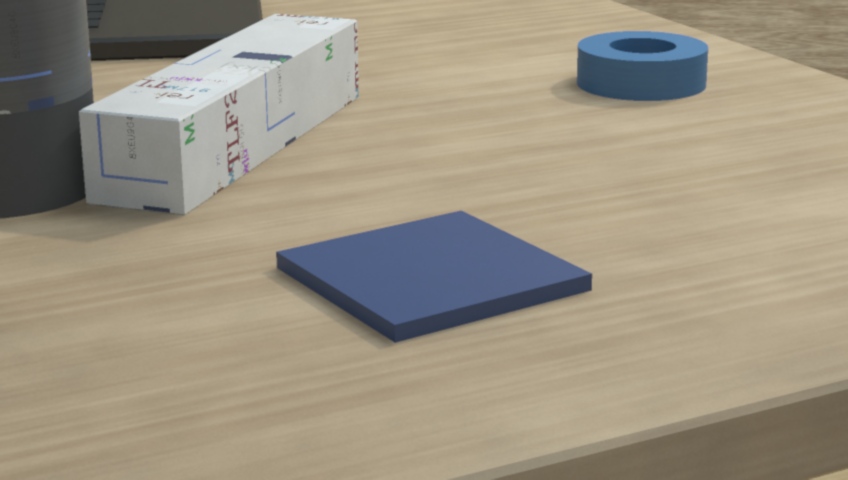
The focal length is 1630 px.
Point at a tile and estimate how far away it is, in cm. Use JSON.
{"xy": [432, 274], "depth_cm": 53.6}
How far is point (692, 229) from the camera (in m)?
0.59
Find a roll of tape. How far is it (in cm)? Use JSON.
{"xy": [642, 65], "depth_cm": 75.2}
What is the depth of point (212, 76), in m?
0.66
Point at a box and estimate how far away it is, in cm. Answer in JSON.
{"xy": [217, 113], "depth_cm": 62.7}
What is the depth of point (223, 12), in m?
0.89
